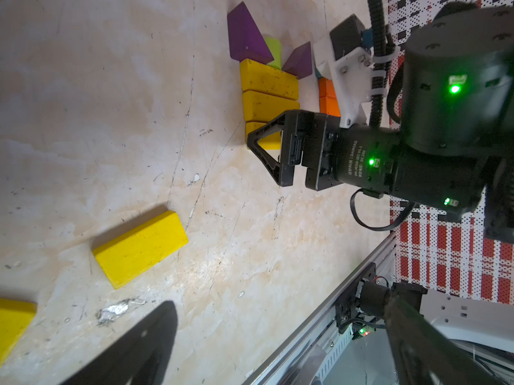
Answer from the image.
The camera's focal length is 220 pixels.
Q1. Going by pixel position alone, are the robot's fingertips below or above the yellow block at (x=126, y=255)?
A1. below

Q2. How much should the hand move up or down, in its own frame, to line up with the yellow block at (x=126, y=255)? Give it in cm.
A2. 2.7 down

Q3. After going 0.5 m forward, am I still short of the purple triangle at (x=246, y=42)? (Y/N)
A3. N

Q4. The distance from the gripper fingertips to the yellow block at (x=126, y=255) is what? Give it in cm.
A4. 13.5

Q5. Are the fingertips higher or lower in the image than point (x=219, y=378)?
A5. higher

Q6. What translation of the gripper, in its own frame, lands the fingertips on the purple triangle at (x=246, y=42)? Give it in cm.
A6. 3.5 to the left; 11.5 up; 20.0 forward

